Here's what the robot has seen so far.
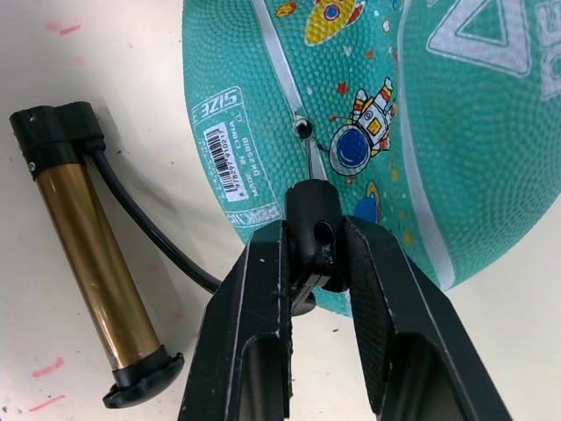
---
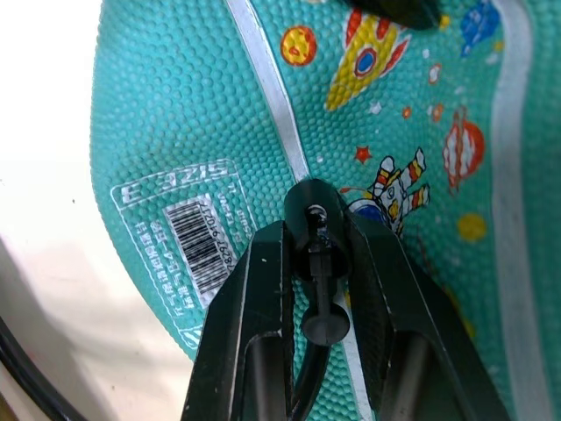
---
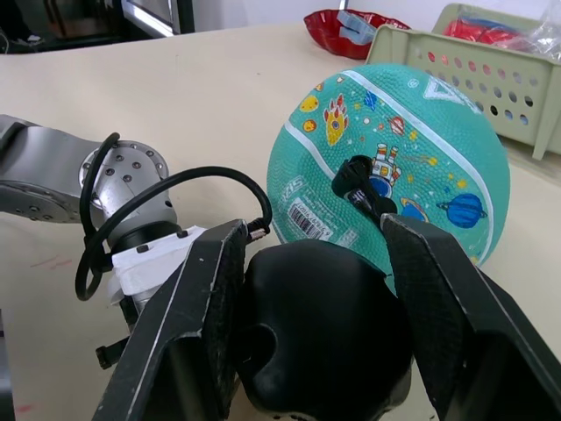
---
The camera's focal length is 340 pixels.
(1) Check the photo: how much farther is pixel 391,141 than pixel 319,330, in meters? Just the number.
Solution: 0.150
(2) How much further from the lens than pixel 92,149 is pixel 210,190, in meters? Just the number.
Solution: 0.125
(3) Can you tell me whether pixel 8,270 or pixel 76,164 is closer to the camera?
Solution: pixel 76,164
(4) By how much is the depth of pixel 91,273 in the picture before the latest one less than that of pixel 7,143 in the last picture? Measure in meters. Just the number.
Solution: 0.065
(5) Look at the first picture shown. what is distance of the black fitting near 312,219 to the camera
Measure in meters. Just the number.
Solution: 0.095
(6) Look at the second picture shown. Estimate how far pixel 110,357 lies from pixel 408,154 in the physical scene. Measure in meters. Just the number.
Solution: 0.154
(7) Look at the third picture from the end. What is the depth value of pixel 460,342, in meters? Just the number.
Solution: 0.060
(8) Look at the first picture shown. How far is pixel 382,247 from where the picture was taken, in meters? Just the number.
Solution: 0.077
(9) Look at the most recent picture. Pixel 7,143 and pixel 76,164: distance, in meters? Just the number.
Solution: 0.041
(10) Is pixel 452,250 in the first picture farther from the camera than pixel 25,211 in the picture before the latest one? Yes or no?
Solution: No
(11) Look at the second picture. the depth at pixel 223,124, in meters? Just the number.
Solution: 0.088
